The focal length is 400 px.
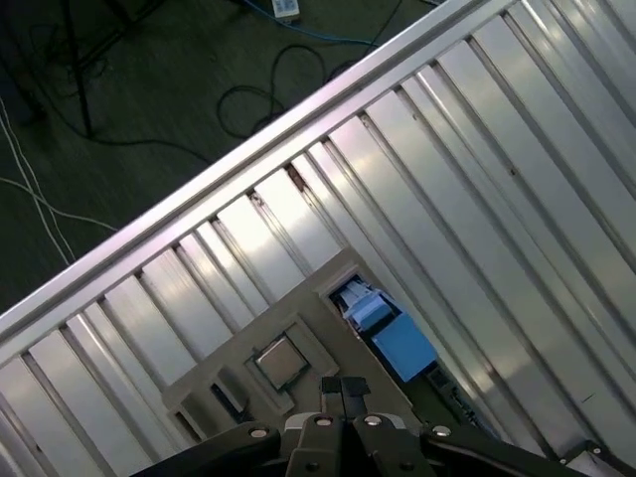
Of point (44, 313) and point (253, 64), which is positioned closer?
point (44, 313)

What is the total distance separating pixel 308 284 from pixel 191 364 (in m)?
0.123

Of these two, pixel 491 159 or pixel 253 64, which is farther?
pixel 253 64

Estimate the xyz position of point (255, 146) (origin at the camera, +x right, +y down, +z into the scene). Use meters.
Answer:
(-0.052, -0.084, 0.345)

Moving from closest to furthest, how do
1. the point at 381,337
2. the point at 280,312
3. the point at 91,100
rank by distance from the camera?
the point at 381,337
the point at 280,312
the point at 91,100

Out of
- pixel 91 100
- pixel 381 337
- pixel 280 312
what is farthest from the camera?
pixel 91 100

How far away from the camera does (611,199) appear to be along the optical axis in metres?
0.349

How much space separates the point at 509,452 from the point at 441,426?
1.7 cm

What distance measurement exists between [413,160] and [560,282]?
170 mm

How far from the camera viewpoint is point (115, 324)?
0.342 metres

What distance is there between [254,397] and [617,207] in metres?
0.360

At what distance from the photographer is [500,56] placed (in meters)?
0.352

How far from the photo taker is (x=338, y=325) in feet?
1.086

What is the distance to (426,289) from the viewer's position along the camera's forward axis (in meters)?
0.346

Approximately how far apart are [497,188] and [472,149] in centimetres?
4.1

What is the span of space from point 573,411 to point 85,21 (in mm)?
1469

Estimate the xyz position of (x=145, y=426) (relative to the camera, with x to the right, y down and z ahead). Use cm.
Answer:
(-14.7, 15.9, 33.7)

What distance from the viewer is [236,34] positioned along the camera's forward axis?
3.930ft

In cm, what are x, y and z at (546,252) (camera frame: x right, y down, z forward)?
(20.5, 0.9, 34.8)

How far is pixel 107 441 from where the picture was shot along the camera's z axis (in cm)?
33.6

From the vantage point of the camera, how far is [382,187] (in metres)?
0.348

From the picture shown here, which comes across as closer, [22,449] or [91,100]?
[22,449]

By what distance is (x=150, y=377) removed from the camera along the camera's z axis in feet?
1.117
